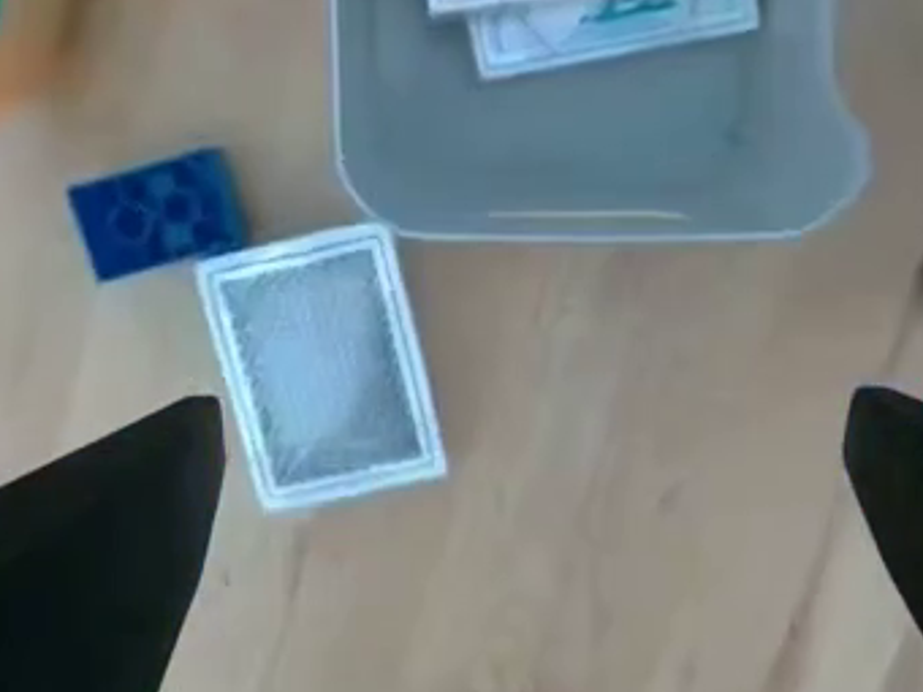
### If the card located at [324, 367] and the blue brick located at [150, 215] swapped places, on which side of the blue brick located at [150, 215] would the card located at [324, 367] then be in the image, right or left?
left

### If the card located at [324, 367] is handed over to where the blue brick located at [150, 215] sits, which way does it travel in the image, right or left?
left

